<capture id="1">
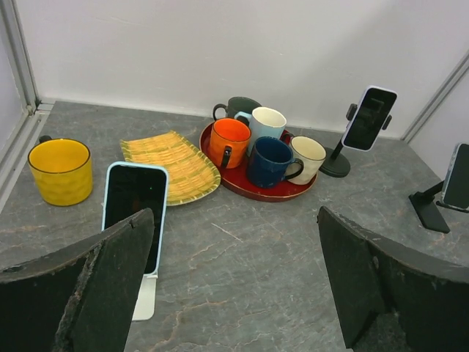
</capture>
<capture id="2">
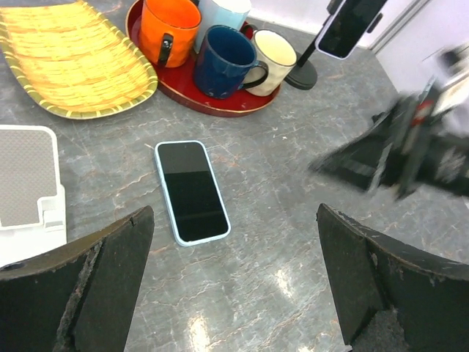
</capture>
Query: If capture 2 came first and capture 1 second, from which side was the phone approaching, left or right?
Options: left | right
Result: left
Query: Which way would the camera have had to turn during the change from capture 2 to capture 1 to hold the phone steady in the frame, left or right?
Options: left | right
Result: right
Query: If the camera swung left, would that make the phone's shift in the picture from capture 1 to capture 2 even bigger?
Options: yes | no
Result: no
